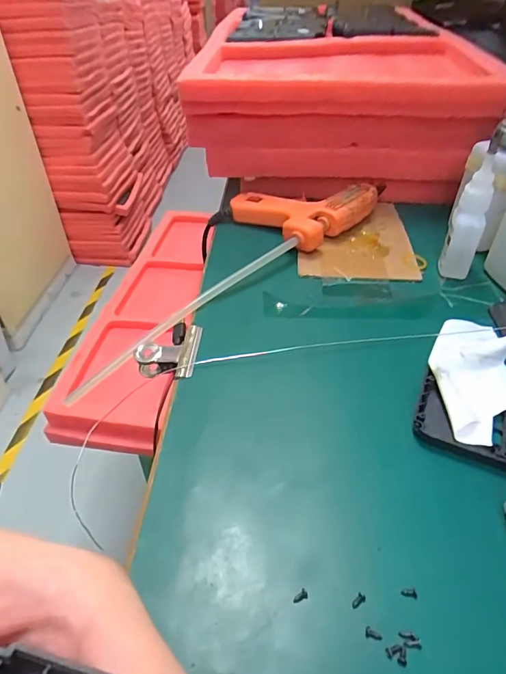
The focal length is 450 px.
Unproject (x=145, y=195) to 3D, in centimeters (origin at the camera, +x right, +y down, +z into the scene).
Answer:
(-49.9, -65.9, 209.5)

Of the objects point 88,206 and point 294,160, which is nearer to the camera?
point 294,160

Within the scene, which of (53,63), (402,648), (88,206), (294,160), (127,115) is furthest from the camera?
(127,115)

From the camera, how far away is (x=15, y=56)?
140.9 cm

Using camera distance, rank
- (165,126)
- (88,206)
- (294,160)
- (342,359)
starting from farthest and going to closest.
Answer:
(165,126), (88,206), (294,160), (342,359)

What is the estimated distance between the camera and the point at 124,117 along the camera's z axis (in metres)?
1.810

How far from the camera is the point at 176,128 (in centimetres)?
258.4

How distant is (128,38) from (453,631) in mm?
2431

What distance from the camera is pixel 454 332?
317 millimetres

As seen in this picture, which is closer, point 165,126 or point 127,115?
point 127,115

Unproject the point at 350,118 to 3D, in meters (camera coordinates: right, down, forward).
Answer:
(0.091, -0.204, 0.419)

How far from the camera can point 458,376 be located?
279 millimetres

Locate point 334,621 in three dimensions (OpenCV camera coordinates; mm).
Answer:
(34, 120, 189)

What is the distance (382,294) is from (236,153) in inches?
8.63

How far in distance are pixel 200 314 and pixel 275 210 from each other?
0.148 metres

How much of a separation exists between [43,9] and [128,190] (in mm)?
607

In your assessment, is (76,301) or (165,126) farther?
(165,126)

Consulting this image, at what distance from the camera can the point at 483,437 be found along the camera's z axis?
25.3cm

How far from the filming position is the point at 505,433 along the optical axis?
0.256 m

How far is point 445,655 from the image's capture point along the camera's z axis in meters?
0.179

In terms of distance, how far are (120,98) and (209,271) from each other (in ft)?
5.859

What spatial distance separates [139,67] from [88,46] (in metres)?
0.748

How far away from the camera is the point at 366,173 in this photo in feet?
1.509
